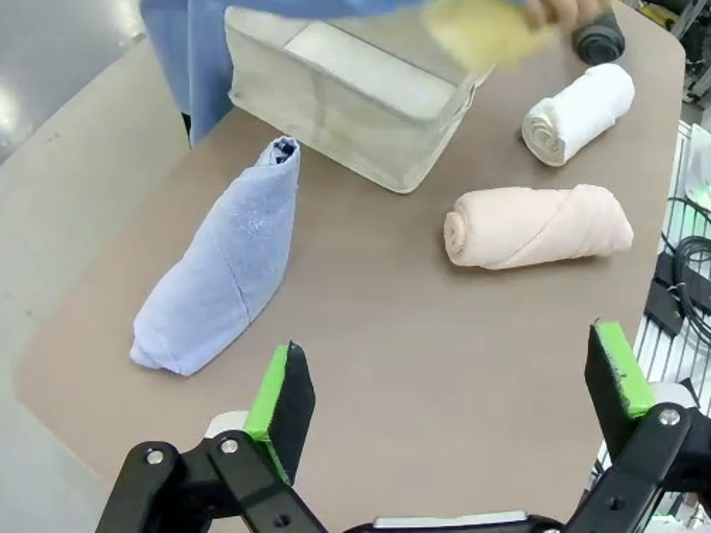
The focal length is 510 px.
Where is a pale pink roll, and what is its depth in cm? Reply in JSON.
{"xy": [506, 228], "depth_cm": 54.3}
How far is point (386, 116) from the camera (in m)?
0.524
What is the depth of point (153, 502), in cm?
7.9
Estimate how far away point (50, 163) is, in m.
1.448
